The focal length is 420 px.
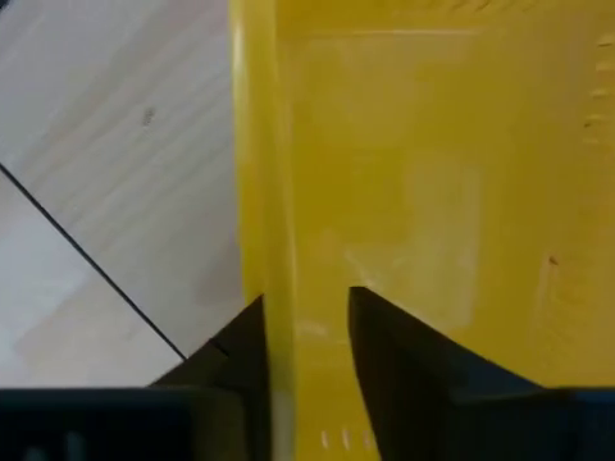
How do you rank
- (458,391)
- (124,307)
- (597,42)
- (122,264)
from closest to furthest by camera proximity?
1. (458,391)
2. (597,42)
3. (122,264)
4. (124,307)

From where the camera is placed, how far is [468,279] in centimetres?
16.2

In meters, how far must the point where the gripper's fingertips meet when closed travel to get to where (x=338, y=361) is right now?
0.06

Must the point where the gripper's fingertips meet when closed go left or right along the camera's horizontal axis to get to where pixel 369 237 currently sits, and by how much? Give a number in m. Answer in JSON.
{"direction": "right", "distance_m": 0.021}

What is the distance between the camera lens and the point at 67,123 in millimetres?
159

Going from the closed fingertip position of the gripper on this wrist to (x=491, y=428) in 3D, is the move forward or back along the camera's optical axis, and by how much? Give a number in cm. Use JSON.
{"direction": "back", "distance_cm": 6.1}

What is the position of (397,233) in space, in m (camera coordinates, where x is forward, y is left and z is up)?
(0.155, -0.033, -0.001)

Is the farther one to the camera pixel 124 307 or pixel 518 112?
pixel 124 307

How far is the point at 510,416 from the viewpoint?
0.149 feet

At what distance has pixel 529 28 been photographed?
14.5 centimetres

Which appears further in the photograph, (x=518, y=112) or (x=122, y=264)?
(x=122, y=264)

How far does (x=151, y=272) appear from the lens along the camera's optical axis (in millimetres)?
175

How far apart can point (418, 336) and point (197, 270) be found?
0.12 metres

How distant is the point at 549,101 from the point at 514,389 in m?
0.13

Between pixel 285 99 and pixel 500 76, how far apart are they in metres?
0.07

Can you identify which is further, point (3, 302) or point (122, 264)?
point (3, 302)

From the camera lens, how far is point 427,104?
147mm

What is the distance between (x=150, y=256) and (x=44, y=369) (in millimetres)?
137

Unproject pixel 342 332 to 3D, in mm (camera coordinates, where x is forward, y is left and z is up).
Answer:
(159, -13, -39)

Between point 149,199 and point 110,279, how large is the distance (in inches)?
1.67

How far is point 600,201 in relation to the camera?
0.524 feet

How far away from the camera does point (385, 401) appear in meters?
0.08

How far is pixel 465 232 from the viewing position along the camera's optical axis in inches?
6.21

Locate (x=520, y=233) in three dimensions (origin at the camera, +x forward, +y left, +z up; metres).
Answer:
(0.160, -0.079, -0.001)

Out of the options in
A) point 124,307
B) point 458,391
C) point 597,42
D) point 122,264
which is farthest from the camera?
point 124,307

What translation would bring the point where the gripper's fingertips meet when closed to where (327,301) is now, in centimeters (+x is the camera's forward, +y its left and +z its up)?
(4.7, -0.6, -0.6)

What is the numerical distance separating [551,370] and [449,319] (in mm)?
49
